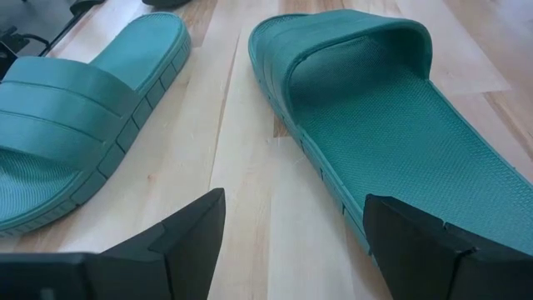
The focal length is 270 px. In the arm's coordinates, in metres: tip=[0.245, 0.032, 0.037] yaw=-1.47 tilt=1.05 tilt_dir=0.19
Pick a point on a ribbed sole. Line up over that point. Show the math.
Ribbed sole: at (84, 192)
Going straight down, the gripper lands at: (301, 246)
Offset right in the image: about -0.150 m
Offset up in the image: about 0.043 m
Image right, in the arm's axes = (cos(yaw), sin(yaw)) = (cos(-1.47), sin(-1.47)) = (0.101, -0.995)
Image up, in the arm's axes = (-sin(yaw), cos(yaw)) = (0.995, 0.101)
Move = offset right * image right + offset up * image up = -0.150 * (0.101, -0.995) + 0.043 * (0.995, 0.101) = (0.028, 0.154) m
Target = tip + move = (0.245, 0.032) + (0.028, 0.154) = (0.273, 0.186) m
Length of the move = sqrt(0.028^2 + 0.154^2) = 0.157 m
Already lined up (within 0.02 m)? 0.157 >= 0.02, so no
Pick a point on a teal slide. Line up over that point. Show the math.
Teal slide: at (77, 105)
Going straight down, the gripper lands at: (301, 246)
Offset right in the image: about -0.149 m
Offset up in the image: about 0.090 m
Image right, in the arm's axes = (cos(yaw), sin(yaw)) = (cos(-1.47), sin(-1.47)) = (0.101, -0.995)
Image up, in the arm's axes = (-sin(yaw), cos(yaw)) = (0.995, 0.101)
Move = offset right * image right + offset up * image up = -0.149 * (0.101, -0.995) + 0.090 * (0.995, 0.101) = (0.075, 0.157) m
Target = tip + move = (0.245, 0.032) + (0.075, 0.157) = (0.320, 0.189) m
Length of the move = sqrt(0.075^2 + 0.157^2) = 0.174 m
Already lined up (within 0.02 m)? 0.174 >= 0.02, so no
